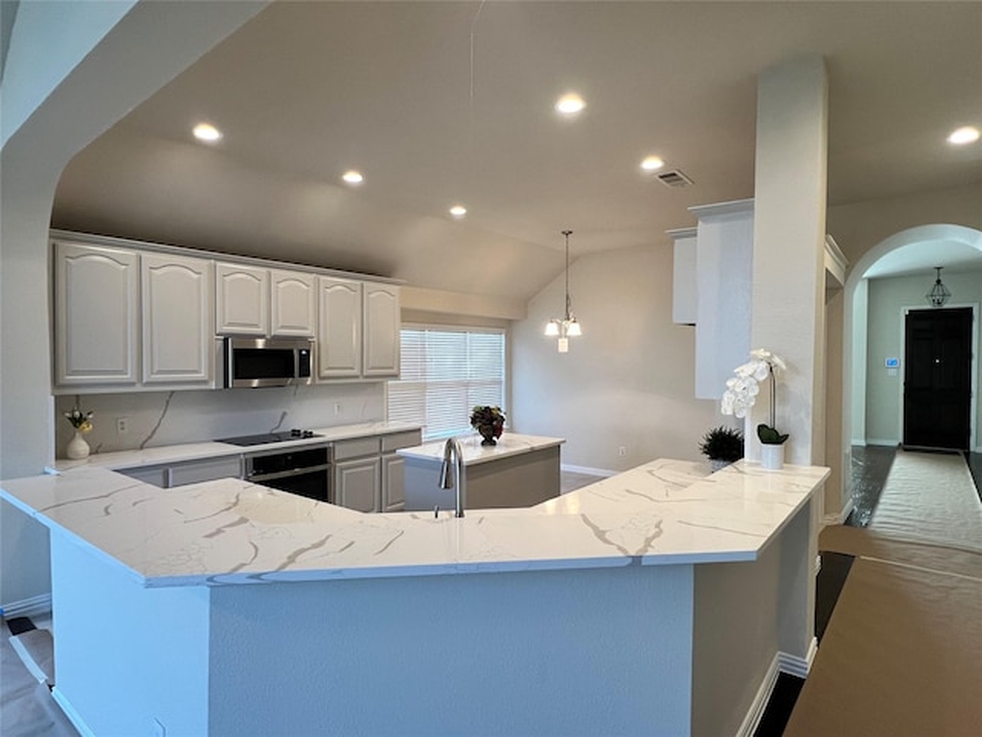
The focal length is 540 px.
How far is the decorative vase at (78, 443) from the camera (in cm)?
342.2
